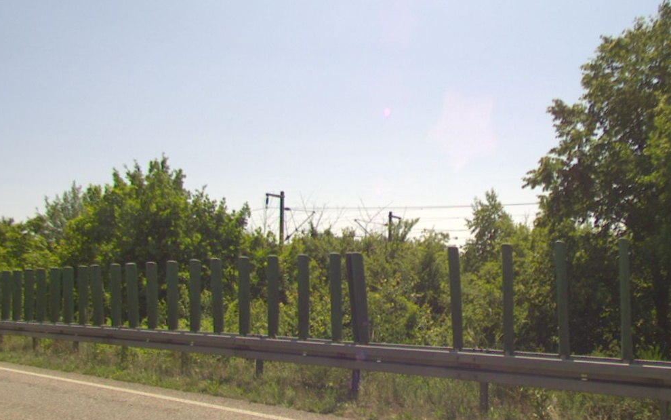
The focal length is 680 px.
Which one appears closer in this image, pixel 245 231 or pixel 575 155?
pixel 575 155

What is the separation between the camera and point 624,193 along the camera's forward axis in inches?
526

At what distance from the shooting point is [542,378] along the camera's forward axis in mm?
6692

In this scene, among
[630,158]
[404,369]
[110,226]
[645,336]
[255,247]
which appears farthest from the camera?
[110,226]

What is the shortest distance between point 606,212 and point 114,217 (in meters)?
15.5

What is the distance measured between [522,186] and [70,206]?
36.8 m

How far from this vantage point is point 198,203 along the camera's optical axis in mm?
24130

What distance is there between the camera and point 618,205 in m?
14.7

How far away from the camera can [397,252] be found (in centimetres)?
2944

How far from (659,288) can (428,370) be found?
8.28 meters

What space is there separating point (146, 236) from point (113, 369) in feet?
37.4

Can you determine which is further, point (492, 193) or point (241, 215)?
point (492, 193)

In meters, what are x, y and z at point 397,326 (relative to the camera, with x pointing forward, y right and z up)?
(15.55, 1.46, -2.62)

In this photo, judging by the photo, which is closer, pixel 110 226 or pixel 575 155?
pixel 575 155

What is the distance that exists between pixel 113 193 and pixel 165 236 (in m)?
3.60

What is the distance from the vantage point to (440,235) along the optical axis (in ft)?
89.5

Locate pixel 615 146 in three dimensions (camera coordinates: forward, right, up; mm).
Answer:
(12295, 5116, 1106)

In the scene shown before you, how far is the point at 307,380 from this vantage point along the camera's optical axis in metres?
14.3

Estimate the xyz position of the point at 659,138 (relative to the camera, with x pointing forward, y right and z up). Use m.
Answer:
(12.81, 6.18, 1.31)

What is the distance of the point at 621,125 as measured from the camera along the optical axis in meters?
14.2

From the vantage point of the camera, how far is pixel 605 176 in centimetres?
1355

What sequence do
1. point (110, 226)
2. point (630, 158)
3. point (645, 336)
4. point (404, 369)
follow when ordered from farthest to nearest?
point (110, 226) → point (630, 158) → point (645, 336) → point (404, 369)

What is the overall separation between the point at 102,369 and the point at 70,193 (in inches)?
1336
